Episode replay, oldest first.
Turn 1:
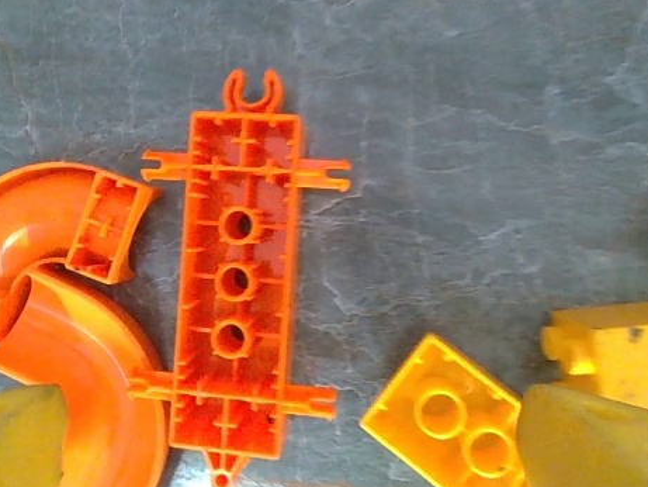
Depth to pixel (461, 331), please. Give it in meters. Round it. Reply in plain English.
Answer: It's 0.17 m away.
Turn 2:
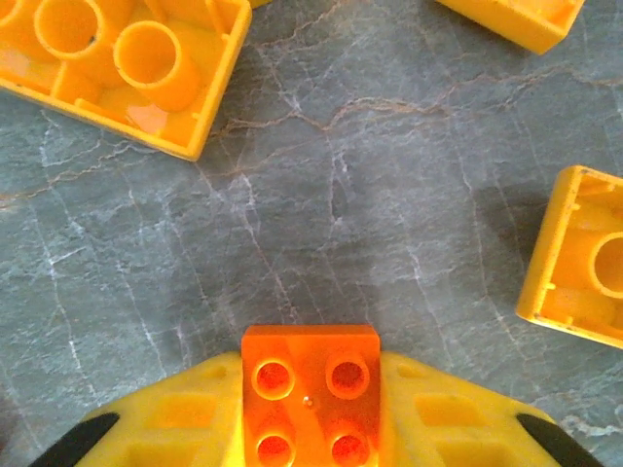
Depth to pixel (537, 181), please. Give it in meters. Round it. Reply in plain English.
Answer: 0.10 m or so.
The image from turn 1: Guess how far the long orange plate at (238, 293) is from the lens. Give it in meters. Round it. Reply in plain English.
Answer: The depth is 0.16 m.
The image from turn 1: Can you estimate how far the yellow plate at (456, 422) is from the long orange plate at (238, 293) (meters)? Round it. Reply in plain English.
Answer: Best guess: 0.07 m.
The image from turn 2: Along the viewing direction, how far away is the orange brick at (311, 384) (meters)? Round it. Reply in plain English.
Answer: The camera is 0.08 m from the orange brick at (311, 384).
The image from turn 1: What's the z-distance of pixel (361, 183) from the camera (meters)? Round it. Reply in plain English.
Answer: Maybe 0.17 m.
